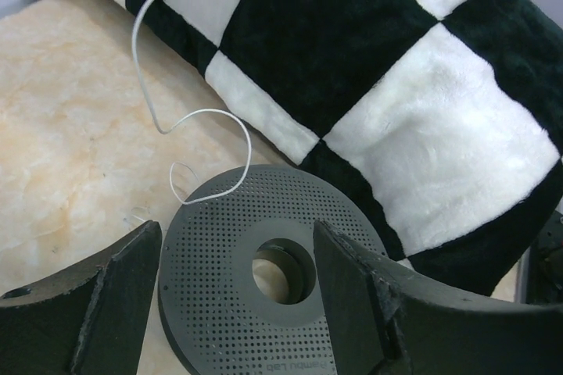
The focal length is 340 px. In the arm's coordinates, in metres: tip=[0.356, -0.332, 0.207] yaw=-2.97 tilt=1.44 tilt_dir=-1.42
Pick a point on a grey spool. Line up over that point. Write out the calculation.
Grey spool: pixel (239, 333)
Where the gripper would land: (207, 300)
Error right in the picture ≈ 0.025 m
Error up in the picture ≈ -0.023 m
Picture right, in the arm's axes = (cos(yaw), sin(yaw)) = (cos(-2.97), sin(-2.97)) = (-0.985, -0.171)
Picture up, in the arm's axes = (-sin(yaw), cos(yaw)) = (0.171, -0.985)
Move = error right * picture right + error up * picture up = 0.025 * (-0.985, -0.171) + (-0.023) * (0.171, -0.985) = (-0.029, 0.018) m
Target = tip + move = (0.356, -0.332) + (-0.029, 0.018) = (0.327, -0.314) m
Length of the move = sqrt((-0.029)^2 + 0.018^2) = 0.034 m
Already lined up (within 0.02 m)? 0.034 >= 0.02, so no
